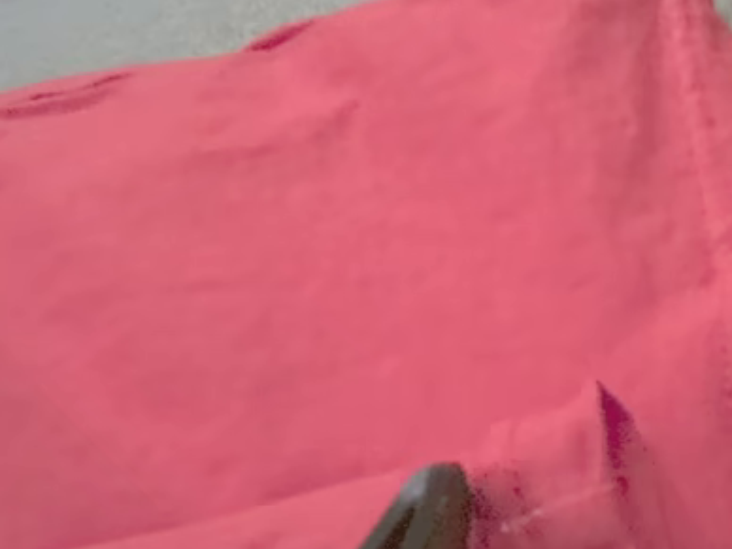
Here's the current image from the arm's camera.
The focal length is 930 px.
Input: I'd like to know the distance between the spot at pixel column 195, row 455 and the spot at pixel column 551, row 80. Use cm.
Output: 8.5 cm
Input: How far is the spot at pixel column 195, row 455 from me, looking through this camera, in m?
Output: It's 0.144 m away.
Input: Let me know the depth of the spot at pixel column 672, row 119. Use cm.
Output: Maybe 15.5 cm.
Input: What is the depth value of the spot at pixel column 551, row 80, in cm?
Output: About 16.5 cm.
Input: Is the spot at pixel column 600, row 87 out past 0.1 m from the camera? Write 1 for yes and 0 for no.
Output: 1
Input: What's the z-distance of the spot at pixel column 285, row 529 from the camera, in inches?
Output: Its depth is about 4.8 in.
